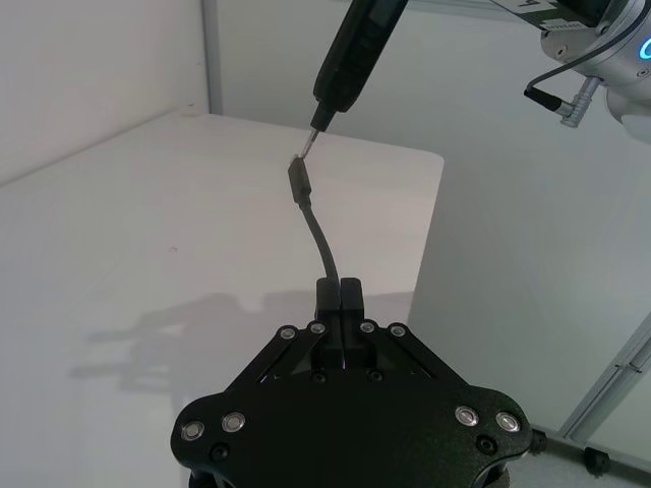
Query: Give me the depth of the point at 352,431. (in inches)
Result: 3.9 in
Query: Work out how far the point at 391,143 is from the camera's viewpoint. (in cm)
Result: 83.1 cm
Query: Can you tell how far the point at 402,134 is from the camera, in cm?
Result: 81.6 cm
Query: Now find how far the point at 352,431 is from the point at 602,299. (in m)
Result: 0.998 m
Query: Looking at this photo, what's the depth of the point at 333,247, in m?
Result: 0.451 m
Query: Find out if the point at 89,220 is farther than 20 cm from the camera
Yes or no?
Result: Yes
